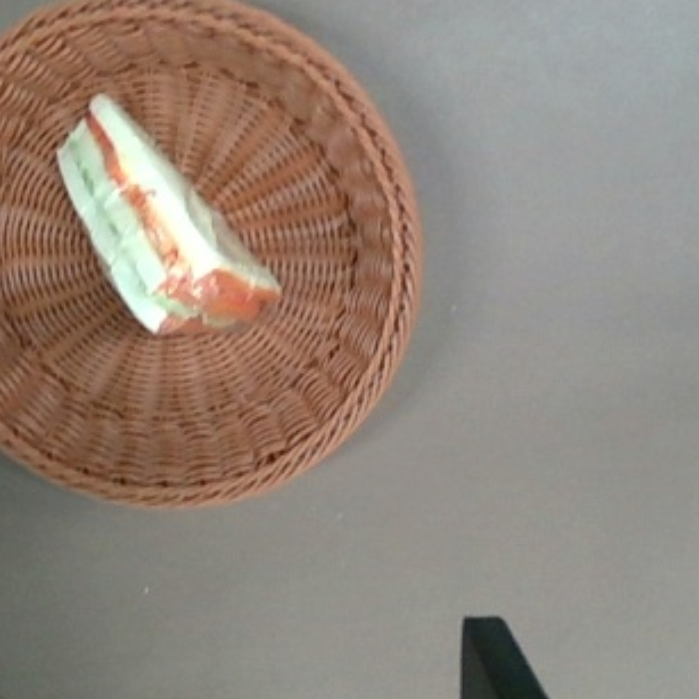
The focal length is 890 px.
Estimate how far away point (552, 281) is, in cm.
55.4
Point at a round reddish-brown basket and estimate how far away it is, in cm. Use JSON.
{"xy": [10, 404], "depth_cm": 52.2}
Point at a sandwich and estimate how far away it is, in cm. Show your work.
Location: (160, 219)
Opposite edges: (104, 271), (195, 190)
Size in the image = √((195 - 104)² + (271 - 190)²) = 122 px
Real size ≈ 6.1 cm
Distance = focal length · real size / size in the image = 890 · 6.1 / 122 = 44.5 cm
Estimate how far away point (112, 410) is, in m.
0.55
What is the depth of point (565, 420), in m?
0.57
